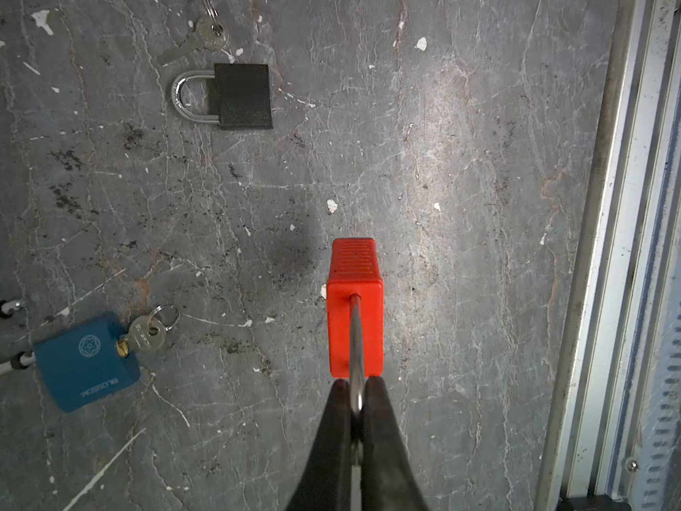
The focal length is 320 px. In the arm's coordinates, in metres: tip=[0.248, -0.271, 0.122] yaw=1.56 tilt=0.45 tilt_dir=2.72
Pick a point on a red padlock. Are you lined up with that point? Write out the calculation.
Red padlock: at (354, 269)
Going straight down, the gripper lands at: (322, 294)
Offset right in the image ~ 0.006 m
Offset up in the image ~ 0.031 m
Image right, in the arm's axes = (cos(yaw), sin(yaw)) = (cos(1.56), sin(1.56)) = (0.011, 1.000)
Image up, in the arm's axes = (-sin(yaw), cos(yaw)) = (-1.000, 0.011)
Move = offset right * image right + offset up * image up = 0.006 * (0.011, 1.000) + 0.031 * (-1.000, 0.011) = (-0.031, 0.006) m
Goal = tip + move = (0.248, -0.271) + (-0.031, 0.006) = (0.217, -0.265) m
Distance to move = sqrt((-0.031)**2 + 0.006**2) = 0.032 m
Lined up (within 0.02 m)? 0.032 >= 0.02, so no
